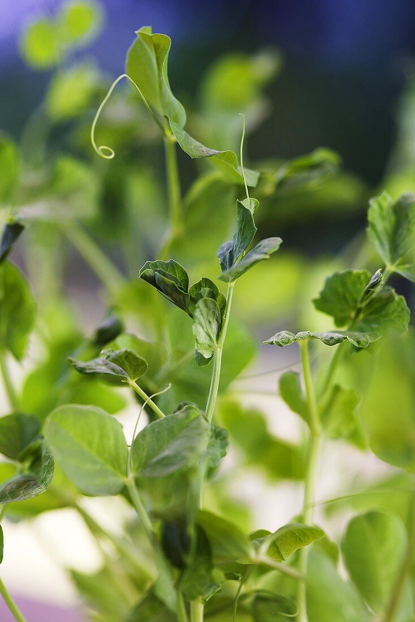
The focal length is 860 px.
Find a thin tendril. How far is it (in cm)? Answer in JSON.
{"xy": [135, 426], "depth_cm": 27.0}
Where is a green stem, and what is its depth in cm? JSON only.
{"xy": [160, 559], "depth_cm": 25.5}
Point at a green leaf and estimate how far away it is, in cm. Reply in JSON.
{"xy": [323, 337], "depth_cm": 26.1}
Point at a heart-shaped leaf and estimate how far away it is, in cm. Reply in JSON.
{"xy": [88, 448], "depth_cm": 26.1}
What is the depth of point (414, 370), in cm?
37.1
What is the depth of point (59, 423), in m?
0.26
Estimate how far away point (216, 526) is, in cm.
27.3
